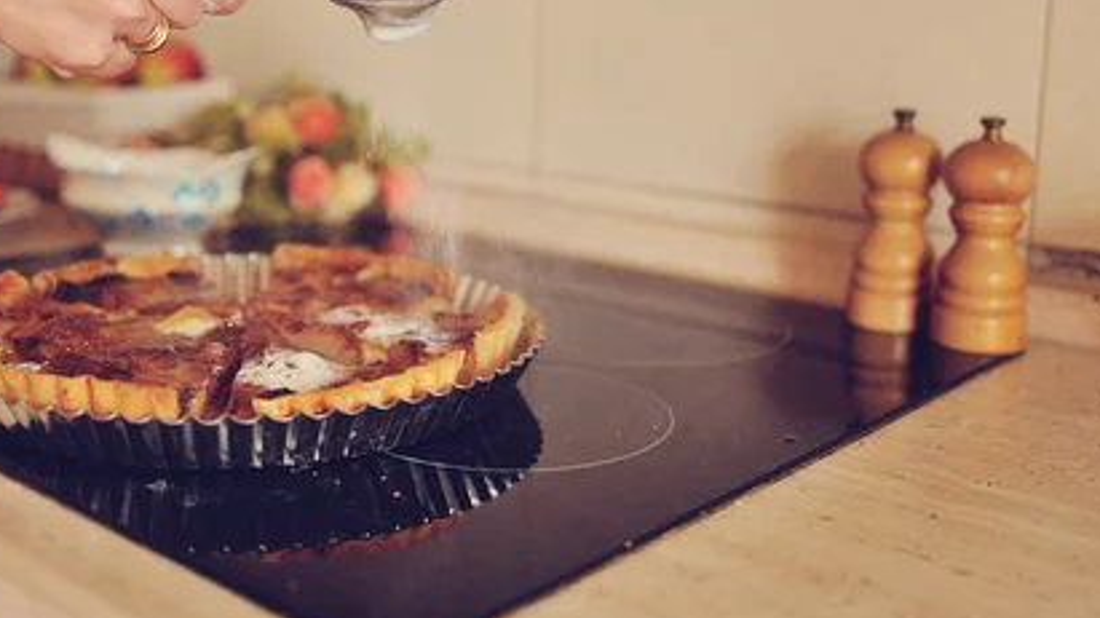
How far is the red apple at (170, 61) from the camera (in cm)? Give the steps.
Endpoints: (133, 75), (207, 66)
Physical size ≈ 9.0 cm
Size in the image = √((207 − 133)² + (75 − 66)²) = 75 px
Focal length ≈ 1280 px
Depth = focal length × physical size ÷ size in the image = 1280 × 9.0 ÷ 75 = 153.6 cm
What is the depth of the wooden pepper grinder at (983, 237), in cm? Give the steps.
Endpoints: (989, 115), (977, 355)
Physical size ≈ 16.7 cm
Size in the image = √((989 − 977)² + (355 − 115)²) = 240 px
Depth = focal length × physical size ÷ size in the image = 1280 × 16.7 ÷ 240 = 89.1 cm
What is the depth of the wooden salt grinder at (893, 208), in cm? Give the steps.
Endpoints: (907, 108), (882, 335)
Physical size ≈ 16.8 cm
Size in the image = √((907 − 882)² + (335 − 108)²) = 228 px
Depth = focal length × physical size ÷ size in the image = 1280 × 16.8 ÷ 228 = 94.3 cm
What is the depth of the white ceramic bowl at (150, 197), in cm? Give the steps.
Endpoints: (45, 150), (251, 167)
Physical size ≈ 20.5 cm
Size in the image = √((251 − 45)² + (167 − 150)²) = 207 px
Depth = focal length × physical size ÷ size in the image = 1280 × 20.5 ÷ 207 = 126.8 cm
